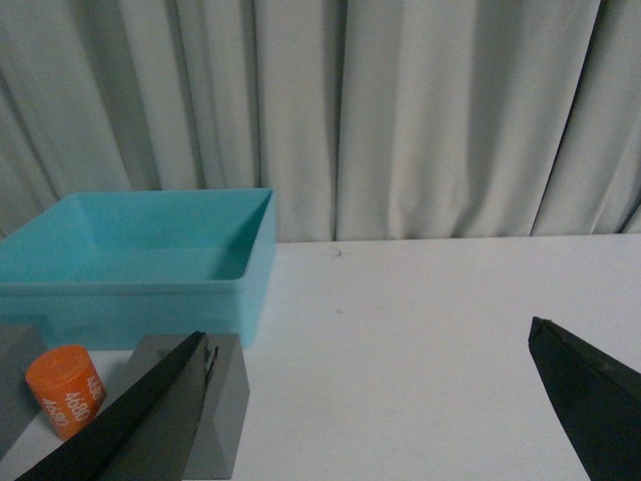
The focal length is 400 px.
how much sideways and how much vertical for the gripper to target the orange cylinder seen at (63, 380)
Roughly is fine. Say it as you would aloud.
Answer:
Left: twenty-two centimetres and down: nineteen centimetres.
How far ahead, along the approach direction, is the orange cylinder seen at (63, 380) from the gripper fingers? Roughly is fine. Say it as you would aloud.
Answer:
Fifteen centimetres.
